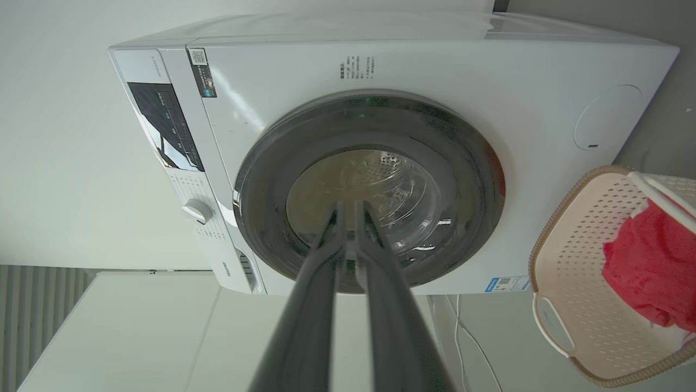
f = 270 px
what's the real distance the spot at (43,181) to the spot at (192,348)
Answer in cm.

101.0 cm.

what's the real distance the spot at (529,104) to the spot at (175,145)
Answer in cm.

57.7 cm.

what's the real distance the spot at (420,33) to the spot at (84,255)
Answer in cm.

199.4 cm.

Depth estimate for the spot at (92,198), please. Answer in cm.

124.0 cm.

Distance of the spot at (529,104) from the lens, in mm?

406 mm.

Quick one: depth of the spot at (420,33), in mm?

381 mm.

